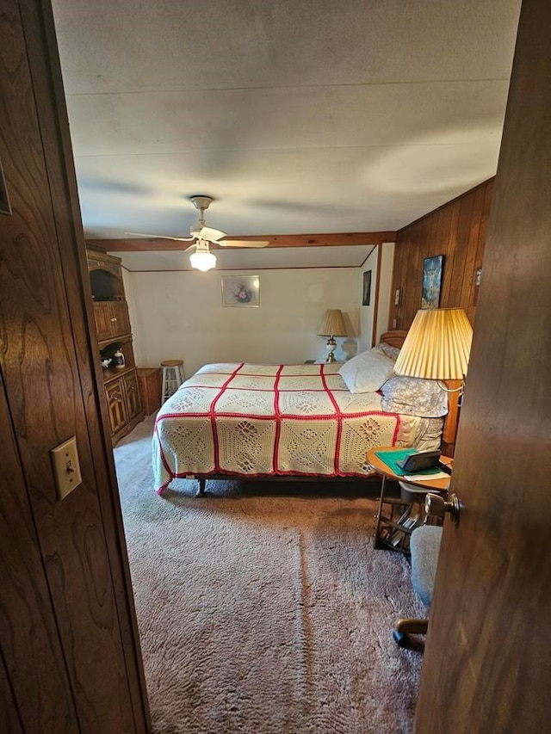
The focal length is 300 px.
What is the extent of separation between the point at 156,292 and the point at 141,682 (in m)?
4.49

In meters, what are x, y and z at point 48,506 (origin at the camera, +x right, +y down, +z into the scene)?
(-0.47, 0.29, 0.63)

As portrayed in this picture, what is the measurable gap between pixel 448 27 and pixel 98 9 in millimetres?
898

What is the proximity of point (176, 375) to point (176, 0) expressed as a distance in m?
4.15

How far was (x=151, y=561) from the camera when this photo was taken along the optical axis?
1.87 m

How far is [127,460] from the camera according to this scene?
303cm

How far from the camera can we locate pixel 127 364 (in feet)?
13.2

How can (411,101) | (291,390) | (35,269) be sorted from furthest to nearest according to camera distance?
1. (291,390)
2. (411,101)
3. (35,269)

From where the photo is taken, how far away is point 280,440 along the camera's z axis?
2.31m

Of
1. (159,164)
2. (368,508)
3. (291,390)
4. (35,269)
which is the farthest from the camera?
(291,390)

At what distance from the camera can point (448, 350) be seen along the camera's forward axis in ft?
4.99

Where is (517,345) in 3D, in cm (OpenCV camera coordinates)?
(45, -4, 56)

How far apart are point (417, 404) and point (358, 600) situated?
4.22 ft

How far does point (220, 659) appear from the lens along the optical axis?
1.35 m

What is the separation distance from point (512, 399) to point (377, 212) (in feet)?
8.55

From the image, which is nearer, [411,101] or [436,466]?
[411,101]

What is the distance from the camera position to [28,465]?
0.58 m

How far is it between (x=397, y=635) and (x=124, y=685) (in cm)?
119

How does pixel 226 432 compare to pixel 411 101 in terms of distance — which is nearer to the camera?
pixel 411 101

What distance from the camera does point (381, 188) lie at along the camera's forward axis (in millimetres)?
2049

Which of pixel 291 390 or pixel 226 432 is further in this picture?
pixel 291 390

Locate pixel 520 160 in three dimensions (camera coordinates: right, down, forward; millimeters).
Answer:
(463, -390, 570)

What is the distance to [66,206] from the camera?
658mm
